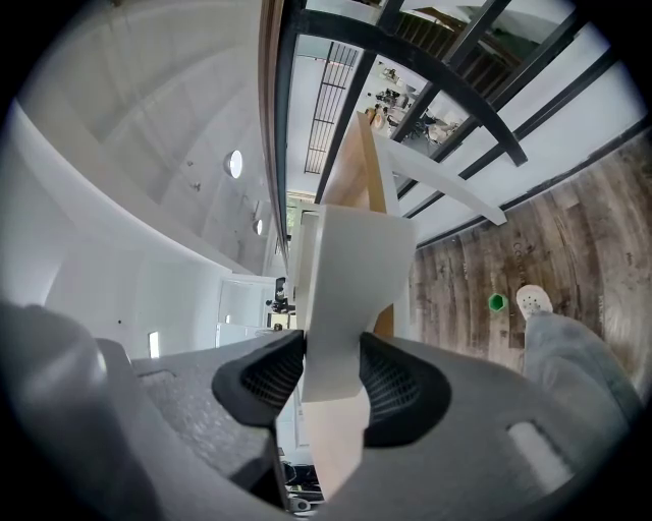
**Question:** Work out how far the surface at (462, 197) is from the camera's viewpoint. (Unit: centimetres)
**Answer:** 35.9

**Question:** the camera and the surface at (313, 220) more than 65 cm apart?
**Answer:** no

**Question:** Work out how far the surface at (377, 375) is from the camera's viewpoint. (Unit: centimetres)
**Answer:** 8.3

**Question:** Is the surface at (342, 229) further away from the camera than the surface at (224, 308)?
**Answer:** no

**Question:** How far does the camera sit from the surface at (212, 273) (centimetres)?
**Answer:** 291.0

